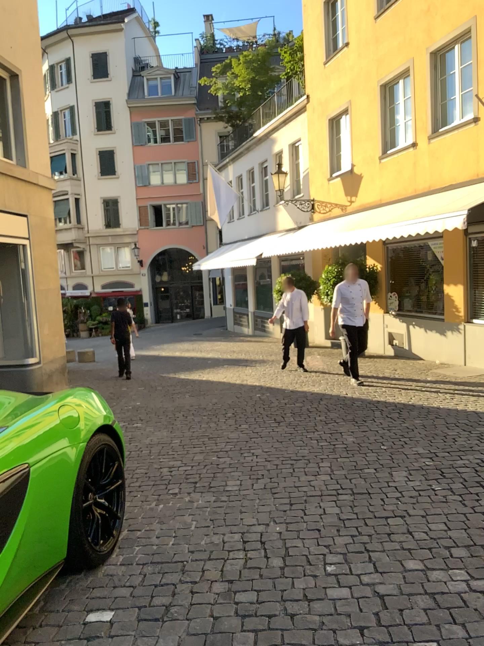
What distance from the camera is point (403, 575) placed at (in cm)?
247

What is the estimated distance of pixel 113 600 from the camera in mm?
2469

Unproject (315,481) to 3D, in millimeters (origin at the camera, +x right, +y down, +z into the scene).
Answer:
(534, 1194, 3863)

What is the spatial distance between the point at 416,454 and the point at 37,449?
298 cm

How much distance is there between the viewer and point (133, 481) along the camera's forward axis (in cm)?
415

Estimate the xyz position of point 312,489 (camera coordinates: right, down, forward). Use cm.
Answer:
(50, 120, 372)

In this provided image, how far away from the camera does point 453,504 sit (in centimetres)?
325

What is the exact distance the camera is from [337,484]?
3.78 metres

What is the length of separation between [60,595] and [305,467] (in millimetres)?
2156

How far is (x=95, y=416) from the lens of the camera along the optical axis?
271 cm

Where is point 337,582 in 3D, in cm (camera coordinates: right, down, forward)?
(44, 122, 246)

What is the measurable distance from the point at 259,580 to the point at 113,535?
0.94 meters

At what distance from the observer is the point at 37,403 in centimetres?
267

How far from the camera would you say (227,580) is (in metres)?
2.57

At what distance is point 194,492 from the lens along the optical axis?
384 cm
